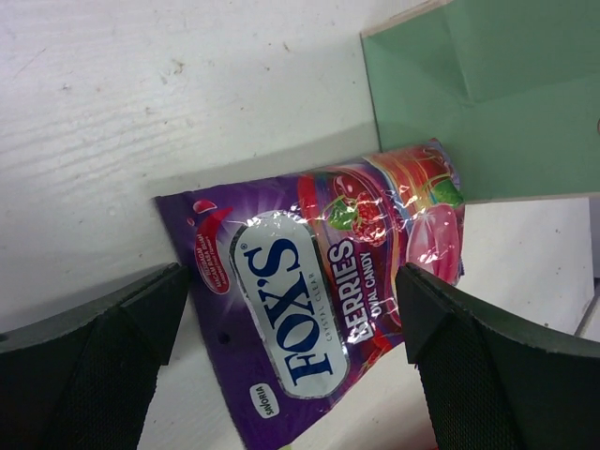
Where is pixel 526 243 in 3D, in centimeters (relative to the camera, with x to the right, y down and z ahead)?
(24.0, 1.7, 39.4)

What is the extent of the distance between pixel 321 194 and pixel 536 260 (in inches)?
14.74

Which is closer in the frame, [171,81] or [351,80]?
[171,81]

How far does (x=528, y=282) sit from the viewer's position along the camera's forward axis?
15.93 inches

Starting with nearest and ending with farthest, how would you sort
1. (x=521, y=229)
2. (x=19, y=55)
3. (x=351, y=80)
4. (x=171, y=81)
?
(x=19, y=55), (x=171, y=81), (x=351, y=80), (x=521, y=229)

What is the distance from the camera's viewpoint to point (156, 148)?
145 millimetres

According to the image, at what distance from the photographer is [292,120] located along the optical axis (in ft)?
0.613

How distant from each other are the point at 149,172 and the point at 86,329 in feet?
0.251

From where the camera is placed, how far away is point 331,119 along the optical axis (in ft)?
0.667

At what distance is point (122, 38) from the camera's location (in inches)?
5.32

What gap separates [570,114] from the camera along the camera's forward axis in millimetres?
153

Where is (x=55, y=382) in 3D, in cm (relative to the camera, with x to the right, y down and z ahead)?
(-5.1, 3.1, 7.4)

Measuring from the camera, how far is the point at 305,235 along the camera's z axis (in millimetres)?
149

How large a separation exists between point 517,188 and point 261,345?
0.463 feet

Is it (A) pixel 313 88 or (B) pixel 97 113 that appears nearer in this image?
(B) pixel 97 113

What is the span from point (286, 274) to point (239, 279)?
0.062 ft

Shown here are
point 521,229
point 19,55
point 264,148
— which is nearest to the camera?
point 19,55

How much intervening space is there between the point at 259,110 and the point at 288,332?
0.340 feet

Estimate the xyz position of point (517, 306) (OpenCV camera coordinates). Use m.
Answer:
(0.227, 0.084, 0.388)

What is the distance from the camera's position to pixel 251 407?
0.171m

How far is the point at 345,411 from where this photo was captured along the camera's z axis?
0.736ft

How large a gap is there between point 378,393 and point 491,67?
0.205 m

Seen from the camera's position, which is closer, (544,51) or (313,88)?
(544,51)
